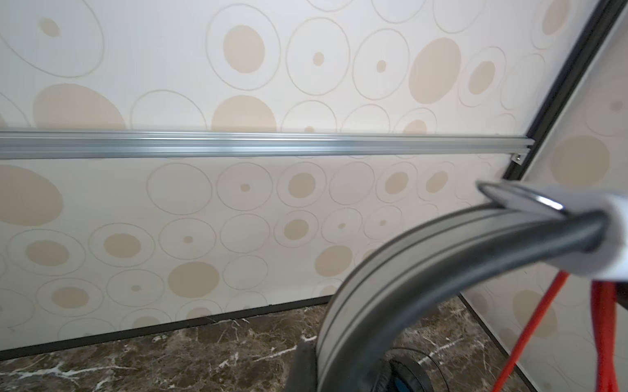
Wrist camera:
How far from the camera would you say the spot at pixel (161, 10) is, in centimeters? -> The distance between the lens and the spot at pixel (161, 10) is 35.6 cm.
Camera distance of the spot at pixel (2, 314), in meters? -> The depth of the spot at pixel (2, 314) is 0.524 m.
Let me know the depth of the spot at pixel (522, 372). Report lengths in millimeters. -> The distance between the lens and the spot at pixel (522, 372) is 642 mm.
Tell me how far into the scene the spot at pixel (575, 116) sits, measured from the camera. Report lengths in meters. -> Looking through the camera, the spot at pixel (575, 116) is about 0.576 m away.
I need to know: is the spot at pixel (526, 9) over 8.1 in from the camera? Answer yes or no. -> yes
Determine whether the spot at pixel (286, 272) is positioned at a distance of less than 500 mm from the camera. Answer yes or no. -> no
